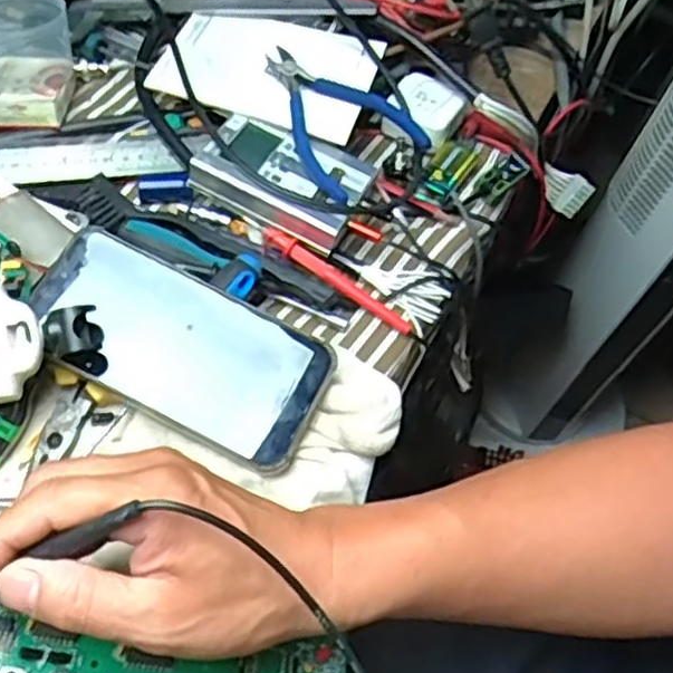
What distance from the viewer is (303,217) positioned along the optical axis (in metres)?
0.483

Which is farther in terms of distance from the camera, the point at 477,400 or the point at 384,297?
the point at 477,400

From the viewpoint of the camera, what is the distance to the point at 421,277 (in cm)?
50.8

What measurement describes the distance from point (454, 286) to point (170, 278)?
0.186 meters

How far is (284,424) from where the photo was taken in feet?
1.354

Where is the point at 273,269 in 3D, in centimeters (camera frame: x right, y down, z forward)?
(-3.8, -4.0, 47.1)

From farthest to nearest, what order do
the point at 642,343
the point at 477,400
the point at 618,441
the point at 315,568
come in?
the point at 477,400 > the point at 642,343 > the point at 618,441 > the point at 315,568

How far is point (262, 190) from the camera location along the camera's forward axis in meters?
0.485

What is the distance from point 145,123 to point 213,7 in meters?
0.096

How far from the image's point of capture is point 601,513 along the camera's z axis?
1.145ft

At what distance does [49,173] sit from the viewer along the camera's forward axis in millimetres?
505

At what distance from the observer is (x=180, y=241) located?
0.482m

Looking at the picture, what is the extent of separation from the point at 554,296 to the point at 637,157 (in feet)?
0.545

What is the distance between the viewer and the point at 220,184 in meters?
0.490

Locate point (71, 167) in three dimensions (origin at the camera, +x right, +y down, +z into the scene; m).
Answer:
(-0.173, -0.111, 0.508)

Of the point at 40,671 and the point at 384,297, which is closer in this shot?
the point at 40,671

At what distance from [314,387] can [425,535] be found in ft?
0.370

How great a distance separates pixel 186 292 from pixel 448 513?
0.183m

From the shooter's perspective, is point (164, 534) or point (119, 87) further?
point (119, 87)

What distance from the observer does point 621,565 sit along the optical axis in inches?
13.67

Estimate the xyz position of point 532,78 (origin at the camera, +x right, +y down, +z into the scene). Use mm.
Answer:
(155, -205, 642)

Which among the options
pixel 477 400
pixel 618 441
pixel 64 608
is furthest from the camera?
pixel 477 400

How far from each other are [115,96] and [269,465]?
0.302m
